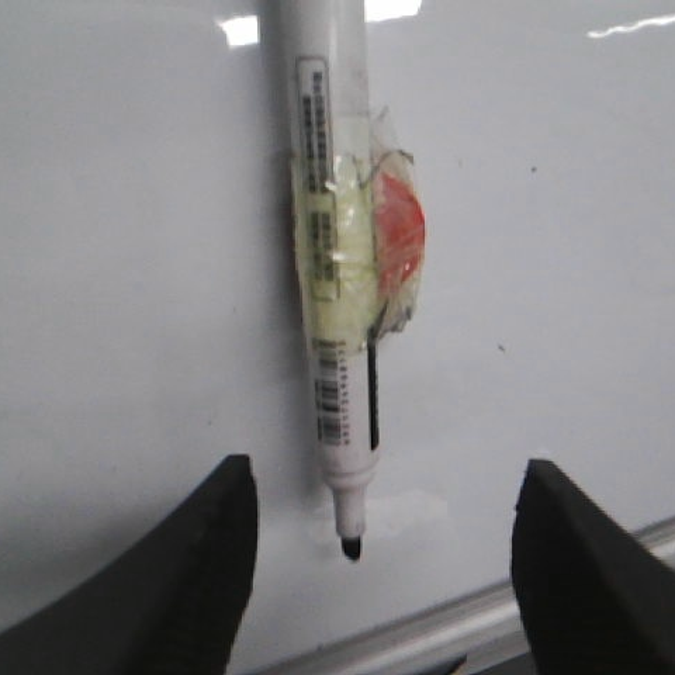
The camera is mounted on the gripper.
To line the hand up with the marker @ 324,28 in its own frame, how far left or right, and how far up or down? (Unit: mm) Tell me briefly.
Shift 11mm left and 75mm up.
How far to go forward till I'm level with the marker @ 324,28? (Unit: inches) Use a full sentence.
The forward distance from the fingertips along the tool axis to the marker @ 324,28 is 1.4in.
